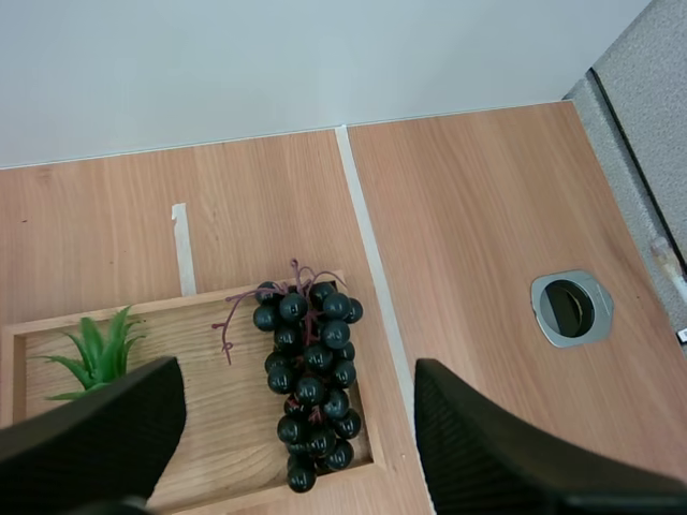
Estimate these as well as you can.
| closest between pixel (405,76) and pixel (433,424) | pixel (433,424) |
| camera range to pixel (167,273) (centimeters) | 35.7 |
| pixel (409,225) depth (centimeters) | 39.6 |
| pixel (631,281) distance from viewpoint (centimeters) | 40.5 |
| lens-to-pixel (336,159) distance (centimeters) | 40.9 |
